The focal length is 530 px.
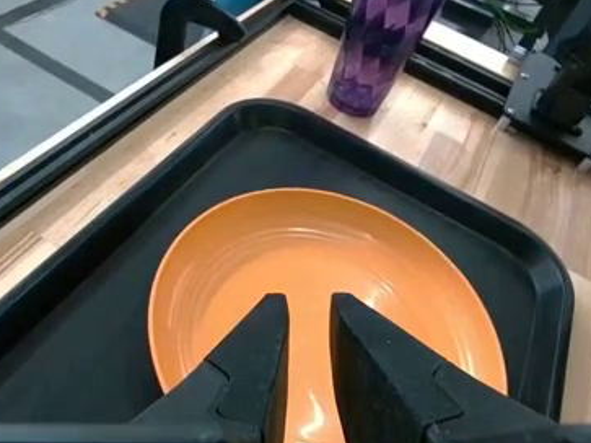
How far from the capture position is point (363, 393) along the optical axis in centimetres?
8.2

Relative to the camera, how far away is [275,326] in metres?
0.087

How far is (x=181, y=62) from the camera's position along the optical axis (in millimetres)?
550

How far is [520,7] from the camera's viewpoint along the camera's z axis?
3054 mm

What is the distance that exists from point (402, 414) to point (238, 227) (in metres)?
0.345

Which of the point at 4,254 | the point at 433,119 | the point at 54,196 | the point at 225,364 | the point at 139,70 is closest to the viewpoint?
the point at 225,364

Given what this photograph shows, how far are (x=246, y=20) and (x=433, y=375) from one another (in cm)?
63.5

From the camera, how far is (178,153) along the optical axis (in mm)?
449

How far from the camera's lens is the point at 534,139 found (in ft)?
2.200

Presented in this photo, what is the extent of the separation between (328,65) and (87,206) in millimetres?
365

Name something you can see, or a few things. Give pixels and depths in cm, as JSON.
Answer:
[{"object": "tray", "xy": [67, 305], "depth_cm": 34.7}, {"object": "plate", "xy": [394, 289], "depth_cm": 42.6}]

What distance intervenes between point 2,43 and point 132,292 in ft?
6.240

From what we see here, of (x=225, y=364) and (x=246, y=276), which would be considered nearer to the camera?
(x=225, y=364)

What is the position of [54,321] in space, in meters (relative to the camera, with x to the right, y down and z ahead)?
(-0.159, 0.066, 0.337)

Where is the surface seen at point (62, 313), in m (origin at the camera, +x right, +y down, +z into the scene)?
(-0.156, 0.062, 0.343)

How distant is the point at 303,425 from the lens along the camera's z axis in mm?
337

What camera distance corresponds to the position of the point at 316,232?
0.436 metres

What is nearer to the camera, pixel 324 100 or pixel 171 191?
pixel 171 191
